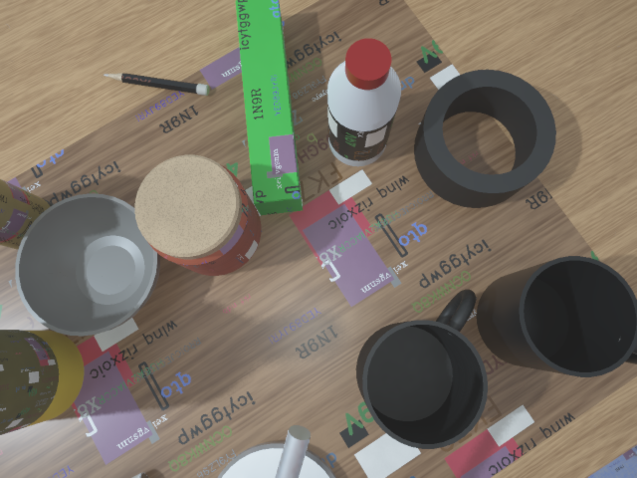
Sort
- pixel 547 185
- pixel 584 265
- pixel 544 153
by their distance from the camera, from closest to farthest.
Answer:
1. pixel 584 265
2. pixel 544 153
3. pixel 547 185

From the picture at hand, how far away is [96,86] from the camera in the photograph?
472 mm

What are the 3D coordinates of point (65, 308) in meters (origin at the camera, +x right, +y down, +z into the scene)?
(-0.211, 0.058, 0.413)

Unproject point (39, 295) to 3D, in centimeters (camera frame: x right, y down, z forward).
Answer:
(-22.7, 4.6, 40.3)

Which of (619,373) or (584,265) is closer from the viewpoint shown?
(584,265)

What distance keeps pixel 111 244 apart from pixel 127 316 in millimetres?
86

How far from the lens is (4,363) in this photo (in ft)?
1.065

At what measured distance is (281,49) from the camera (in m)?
0.427

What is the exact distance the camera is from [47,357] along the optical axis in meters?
0.375

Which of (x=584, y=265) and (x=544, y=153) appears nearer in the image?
(x=584, y=265)

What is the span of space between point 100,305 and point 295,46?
0.971ft

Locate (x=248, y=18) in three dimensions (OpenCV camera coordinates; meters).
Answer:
(-0.061, -0.192, 0.433)

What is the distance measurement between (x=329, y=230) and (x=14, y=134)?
12.18 inches

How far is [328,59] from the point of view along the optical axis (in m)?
0.471

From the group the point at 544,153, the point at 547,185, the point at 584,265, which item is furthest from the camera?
the point at 547,185

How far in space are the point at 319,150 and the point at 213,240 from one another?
15.7 cm

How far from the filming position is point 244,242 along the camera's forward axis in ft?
1.252

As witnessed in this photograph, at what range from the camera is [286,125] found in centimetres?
41.4

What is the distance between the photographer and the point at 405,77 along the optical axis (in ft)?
1.526

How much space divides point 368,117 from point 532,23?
23.8cm

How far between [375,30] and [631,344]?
342 millimetres

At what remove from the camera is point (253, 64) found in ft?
1.394
